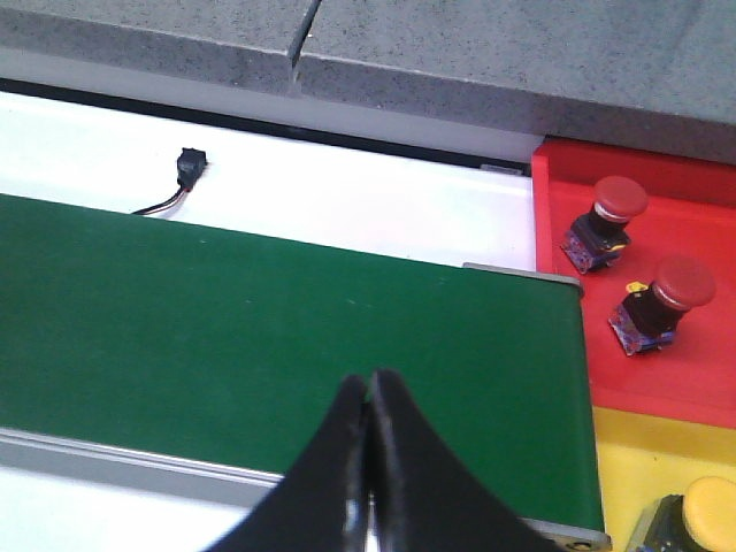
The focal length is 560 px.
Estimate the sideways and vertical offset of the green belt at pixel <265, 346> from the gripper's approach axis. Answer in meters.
left by 0.061 meters and down by 0.087 meters
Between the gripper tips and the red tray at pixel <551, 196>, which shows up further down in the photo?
the gripper tips
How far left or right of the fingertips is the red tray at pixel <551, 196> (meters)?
right by 0.161 meters
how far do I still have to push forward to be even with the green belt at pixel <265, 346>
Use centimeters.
18.8 centimeters
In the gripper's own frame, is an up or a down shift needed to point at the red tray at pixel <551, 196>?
down
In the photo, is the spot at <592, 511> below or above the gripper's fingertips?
below
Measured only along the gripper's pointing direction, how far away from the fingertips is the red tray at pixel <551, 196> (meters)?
0.400 meters
